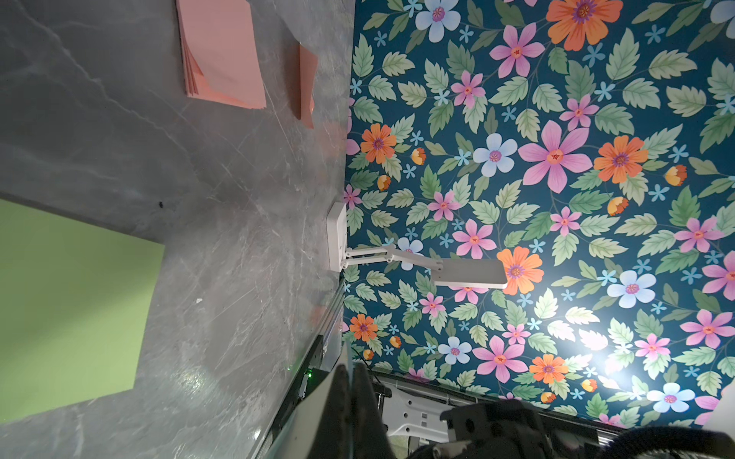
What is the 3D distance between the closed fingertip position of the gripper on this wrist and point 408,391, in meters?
0.812

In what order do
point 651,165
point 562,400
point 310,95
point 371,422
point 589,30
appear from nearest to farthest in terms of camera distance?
point 371,422 < point 310,95 < point 589,30 < point 651,165 < point 562,400

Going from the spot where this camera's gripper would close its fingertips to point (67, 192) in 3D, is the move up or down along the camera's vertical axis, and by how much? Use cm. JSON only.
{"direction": "up", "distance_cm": 6.7}

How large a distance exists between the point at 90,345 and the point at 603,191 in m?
0.805

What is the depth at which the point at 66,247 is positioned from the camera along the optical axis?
0.380 ft

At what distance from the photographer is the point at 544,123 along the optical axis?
543mm

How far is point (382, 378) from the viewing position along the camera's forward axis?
2.599 feet

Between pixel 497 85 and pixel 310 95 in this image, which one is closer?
pixel 310 95

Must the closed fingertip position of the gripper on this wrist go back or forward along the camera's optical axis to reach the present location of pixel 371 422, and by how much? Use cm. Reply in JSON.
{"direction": "back", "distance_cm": 3.2}

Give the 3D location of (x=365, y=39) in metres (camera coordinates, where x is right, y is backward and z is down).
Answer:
(0.022, -0.575, -0.404)

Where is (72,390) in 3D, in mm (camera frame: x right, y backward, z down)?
(-138, -125, 73)

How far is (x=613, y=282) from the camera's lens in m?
0.602

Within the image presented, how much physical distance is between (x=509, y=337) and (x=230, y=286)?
2.446 feet

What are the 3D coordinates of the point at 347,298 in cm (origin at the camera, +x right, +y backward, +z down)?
(-2.4, -78.2, 19.2)

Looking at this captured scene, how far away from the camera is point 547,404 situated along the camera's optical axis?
0.737m

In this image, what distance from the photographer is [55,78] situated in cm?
10.6

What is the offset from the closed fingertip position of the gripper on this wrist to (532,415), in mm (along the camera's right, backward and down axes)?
(98, -46, 45)

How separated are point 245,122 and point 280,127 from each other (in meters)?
0.063

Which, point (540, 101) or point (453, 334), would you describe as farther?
point (453, 334)

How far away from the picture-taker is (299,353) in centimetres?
45.2

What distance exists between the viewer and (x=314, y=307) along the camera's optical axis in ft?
1.643

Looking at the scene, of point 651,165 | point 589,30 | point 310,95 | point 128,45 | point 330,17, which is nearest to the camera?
point 128,45

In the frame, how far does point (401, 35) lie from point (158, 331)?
2.120ft

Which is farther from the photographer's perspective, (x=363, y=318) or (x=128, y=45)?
(x=363, y=318)

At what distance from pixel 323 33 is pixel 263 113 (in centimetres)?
20.7

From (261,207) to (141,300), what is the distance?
138 millimetres

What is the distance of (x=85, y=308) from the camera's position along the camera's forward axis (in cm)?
12.6
